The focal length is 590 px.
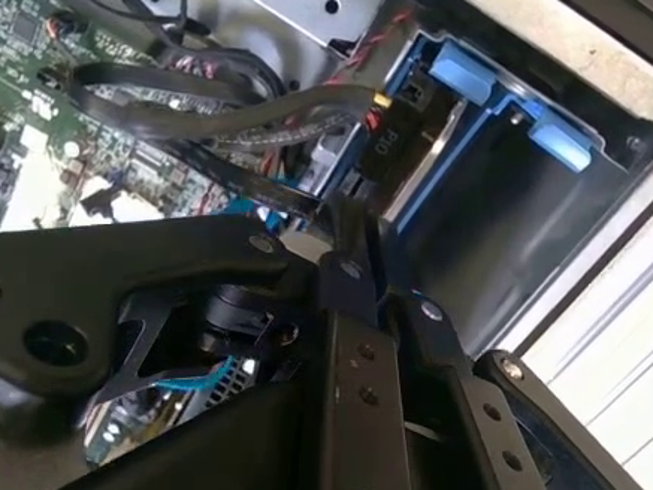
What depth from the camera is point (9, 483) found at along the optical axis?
6.5cm

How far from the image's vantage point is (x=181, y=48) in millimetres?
288

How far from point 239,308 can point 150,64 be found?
0.744 ft

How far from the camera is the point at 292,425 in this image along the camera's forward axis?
0.279 ft

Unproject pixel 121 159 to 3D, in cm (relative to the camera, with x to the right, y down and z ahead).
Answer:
(-11.1, -4.6, 32.2)

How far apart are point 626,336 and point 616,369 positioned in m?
0.023

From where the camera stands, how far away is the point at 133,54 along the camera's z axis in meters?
0.300

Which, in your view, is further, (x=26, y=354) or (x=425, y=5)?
(x=425, y=5)

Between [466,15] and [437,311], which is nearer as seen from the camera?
[437,311]

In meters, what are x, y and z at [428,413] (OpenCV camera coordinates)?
(0.018, 0.029, 0.102)

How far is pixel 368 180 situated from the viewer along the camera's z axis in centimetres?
17.1

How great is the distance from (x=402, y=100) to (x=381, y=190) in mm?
28

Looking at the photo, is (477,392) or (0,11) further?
(0,11)

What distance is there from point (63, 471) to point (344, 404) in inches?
1.43

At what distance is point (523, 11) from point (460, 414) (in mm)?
92

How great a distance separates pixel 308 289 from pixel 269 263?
0.033 feet

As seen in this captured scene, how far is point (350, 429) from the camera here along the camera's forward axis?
0.078 metres

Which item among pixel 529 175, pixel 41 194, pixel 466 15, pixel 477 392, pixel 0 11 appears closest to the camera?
pixel 477 392

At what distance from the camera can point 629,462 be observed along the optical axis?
370 millimetres

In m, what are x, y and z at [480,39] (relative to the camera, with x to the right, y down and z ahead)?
(0.040, -0.053, 0.153)

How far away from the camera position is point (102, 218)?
1.098ft

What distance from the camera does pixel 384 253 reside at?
142 mm

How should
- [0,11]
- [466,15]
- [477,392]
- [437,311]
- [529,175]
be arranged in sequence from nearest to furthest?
[477,392] < [437,311] < [466,15] < [529,175] < [0,11]
